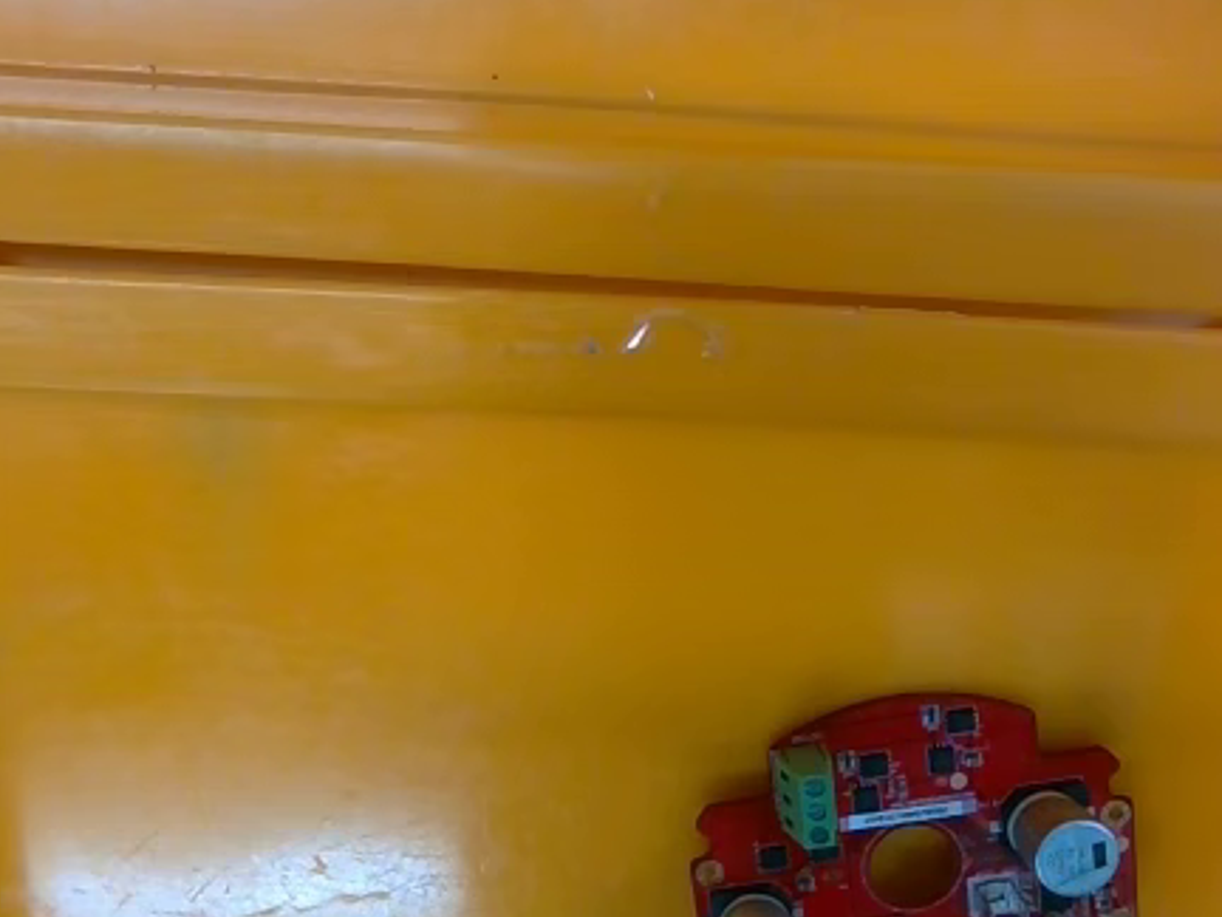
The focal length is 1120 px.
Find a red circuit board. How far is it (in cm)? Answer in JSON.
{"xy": [966, 768], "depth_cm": 22.3}
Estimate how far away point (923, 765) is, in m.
0.224
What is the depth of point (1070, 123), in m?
0.182
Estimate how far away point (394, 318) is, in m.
0.131
